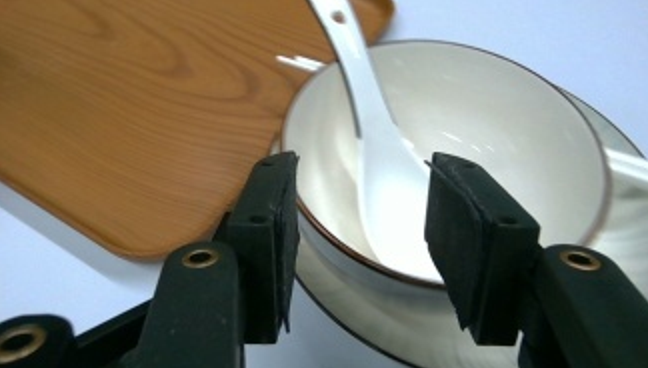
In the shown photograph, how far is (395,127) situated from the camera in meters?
0.184

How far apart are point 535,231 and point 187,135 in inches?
8.40

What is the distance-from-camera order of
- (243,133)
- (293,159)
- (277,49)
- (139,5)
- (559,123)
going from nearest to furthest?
(293,159), (559,123), (243,133), (277,49), (139,5)

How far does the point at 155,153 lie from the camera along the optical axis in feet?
0.789

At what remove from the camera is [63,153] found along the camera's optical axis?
239mm

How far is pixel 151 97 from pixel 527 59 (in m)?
0.254

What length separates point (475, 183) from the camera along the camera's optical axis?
3.43 inches

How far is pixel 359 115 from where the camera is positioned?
177 millimetres

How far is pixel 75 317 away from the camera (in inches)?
7.40

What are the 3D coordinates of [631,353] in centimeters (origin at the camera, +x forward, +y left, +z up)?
(5.2, -3.6, -2.0)

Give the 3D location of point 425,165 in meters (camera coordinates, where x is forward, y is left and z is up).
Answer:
(0.189, -0.044, 0.008)

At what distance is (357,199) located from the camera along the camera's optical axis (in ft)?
0.589

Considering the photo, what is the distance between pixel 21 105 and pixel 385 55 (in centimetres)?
22.3

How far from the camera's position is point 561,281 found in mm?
64

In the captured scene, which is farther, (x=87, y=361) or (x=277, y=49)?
(x=277, y=49)

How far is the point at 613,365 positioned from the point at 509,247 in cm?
2.5

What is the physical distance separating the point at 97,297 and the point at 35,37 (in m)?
0.214

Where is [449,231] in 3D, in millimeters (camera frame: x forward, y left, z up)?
(90, -26, -10)

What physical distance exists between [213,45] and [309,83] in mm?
156

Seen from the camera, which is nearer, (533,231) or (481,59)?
(533,231)

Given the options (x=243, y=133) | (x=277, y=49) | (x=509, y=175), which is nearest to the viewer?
(x=509, y=175)

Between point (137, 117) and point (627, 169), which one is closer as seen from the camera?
point (627, 169)

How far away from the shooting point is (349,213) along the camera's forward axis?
178mm
